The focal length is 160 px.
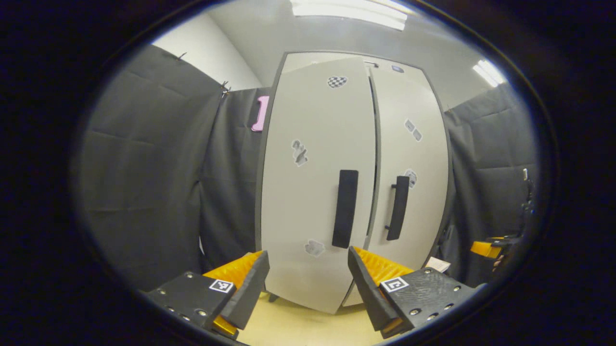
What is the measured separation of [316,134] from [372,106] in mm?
167

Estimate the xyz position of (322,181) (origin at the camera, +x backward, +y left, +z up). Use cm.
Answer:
(-32.4, -3.0, -1.6)

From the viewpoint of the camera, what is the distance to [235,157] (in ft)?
3.17

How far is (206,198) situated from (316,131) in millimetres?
957

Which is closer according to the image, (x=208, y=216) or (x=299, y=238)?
(x=299, y=238)

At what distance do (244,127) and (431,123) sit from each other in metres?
1.09

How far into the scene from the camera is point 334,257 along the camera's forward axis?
0.960ft

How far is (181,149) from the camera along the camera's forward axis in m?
0.73

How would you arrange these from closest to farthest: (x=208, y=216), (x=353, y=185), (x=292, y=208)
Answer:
(x=353, y=185)
(x=292, y=208)
(x=208, y=216)

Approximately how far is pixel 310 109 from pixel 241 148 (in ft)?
2.56

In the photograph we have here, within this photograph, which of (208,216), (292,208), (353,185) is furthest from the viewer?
(208,216)

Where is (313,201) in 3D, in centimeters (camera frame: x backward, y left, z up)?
(-32.3, -1.2, -6.5)

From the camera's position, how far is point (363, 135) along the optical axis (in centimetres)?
31.7

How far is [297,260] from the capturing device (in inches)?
12.36

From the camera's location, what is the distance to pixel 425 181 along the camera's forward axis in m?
0.31

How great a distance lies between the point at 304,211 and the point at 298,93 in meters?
0.34

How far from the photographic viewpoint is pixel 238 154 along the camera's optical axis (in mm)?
972

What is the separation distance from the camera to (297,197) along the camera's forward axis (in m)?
0.33

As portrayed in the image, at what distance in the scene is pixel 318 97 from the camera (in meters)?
0.35

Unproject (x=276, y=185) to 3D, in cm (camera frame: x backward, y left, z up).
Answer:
(-34.9, 7.3, -2.9)

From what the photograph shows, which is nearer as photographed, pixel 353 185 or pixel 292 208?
pixel 353 185

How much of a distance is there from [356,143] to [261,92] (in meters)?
1.13

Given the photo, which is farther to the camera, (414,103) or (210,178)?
(210,178)
